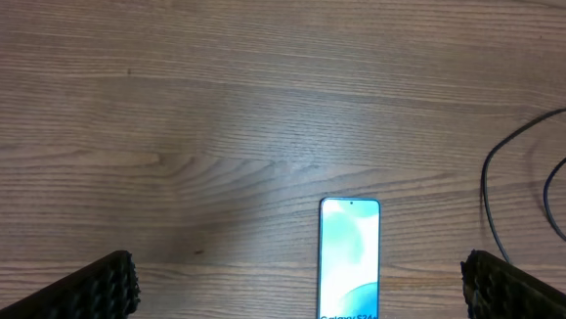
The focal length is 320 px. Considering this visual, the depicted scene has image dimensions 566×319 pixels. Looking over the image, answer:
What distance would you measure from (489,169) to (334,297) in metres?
0.269

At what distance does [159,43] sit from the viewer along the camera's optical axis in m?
0.371

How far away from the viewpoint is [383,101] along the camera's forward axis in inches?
15.96

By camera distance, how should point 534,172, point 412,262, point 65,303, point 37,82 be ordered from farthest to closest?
point 534,172
point 412,262
point 37,82
point 65,303

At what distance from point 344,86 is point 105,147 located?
0.289m

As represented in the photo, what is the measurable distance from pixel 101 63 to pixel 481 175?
49.4cm

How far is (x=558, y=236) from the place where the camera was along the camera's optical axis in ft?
1.416

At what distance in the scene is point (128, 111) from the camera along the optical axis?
362 millimetres

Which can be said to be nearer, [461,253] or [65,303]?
[65,303]

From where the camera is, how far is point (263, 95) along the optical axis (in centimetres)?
38.4

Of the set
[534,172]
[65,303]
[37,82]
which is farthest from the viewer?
[534,172]

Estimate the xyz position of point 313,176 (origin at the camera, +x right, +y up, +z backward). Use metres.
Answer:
(0.037, -0.021, -0.387)

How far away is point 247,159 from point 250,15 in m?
0.176

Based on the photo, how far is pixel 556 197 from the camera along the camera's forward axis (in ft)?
1.426

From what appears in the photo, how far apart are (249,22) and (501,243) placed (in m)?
0.439

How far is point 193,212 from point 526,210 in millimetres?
443

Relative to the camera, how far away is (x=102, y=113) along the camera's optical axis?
358 millimetres

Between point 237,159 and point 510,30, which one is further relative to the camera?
point 510,30

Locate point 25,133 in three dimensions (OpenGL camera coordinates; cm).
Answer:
(-27.7, 2.8, -34.7)

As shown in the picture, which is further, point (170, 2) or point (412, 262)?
point (412, 262)

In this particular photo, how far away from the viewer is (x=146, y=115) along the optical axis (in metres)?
0.365

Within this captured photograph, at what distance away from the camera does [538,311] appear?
0.062 meters

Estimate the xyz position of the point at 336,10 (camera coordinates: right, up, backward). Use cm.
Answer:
(6.9, 19.1, -40.3)
